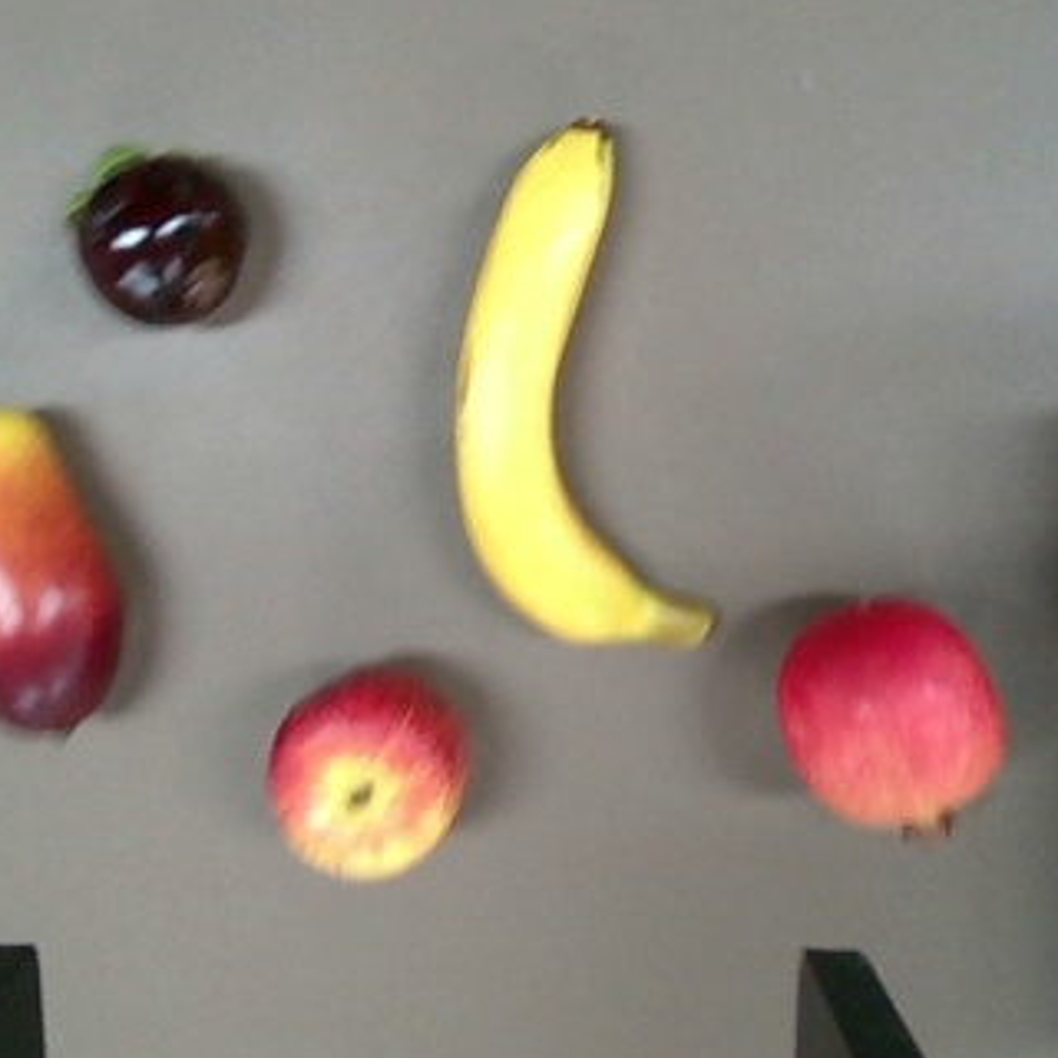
- gripper opening for the apple near [368, 758]: 7.0 centimetres.
- required jaw opening for the dark rounded fruit near [163, 223]: 5.8 centimetres.
- camera depth of the apple near [368, 758]: 44.5 centimetres.
- depth of the banana: 45.9 centimetres.
